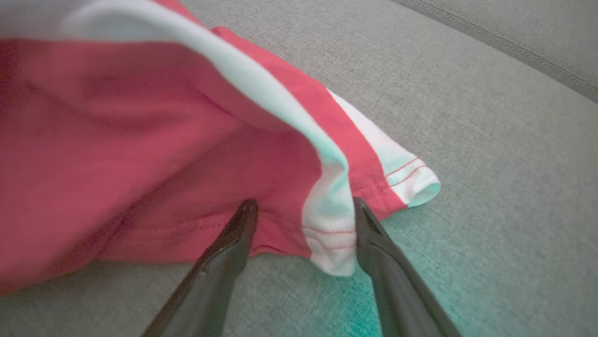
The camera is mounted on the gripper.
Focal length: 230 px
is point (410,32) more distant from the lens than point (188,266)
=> Yes.
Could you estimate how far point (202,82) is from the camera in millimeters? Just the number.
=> 76
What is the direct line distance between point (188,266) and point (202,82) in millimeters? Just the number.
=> 75
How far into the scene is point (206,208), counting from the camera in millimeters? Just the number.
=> 99
